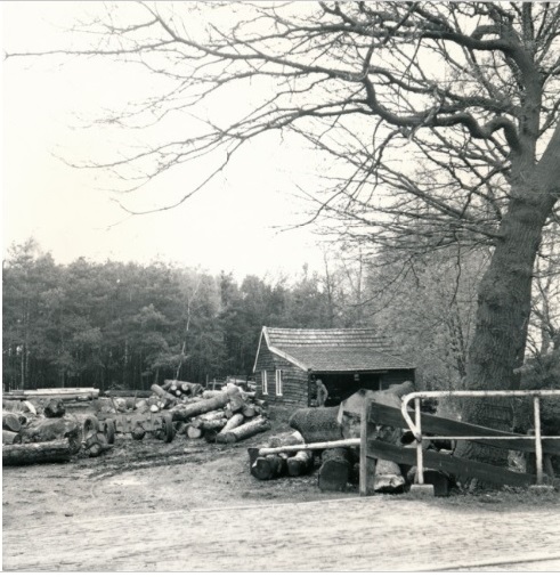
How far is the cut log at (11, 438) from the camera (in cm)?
1226.6
